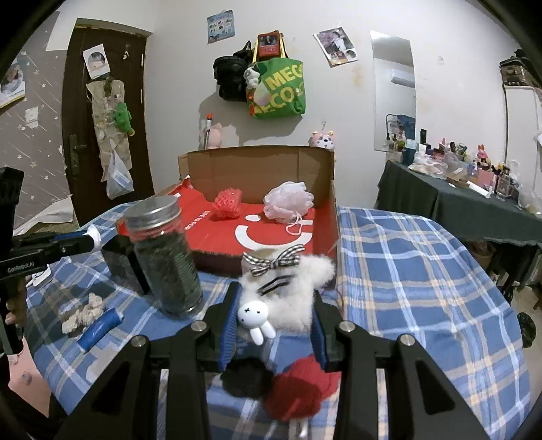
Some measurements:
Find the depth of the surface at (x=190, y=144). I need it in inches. About 53.6 inches
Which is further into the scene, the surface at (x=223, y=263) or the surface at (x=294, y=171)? The surface at (x=294, y=171)
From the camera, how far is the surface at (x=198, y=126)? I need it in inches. About 50.4 inches
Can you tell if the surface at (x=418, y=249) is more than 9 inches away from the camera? Yes
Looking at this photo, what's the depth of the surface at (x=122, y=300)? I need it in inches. About 8.6 inches
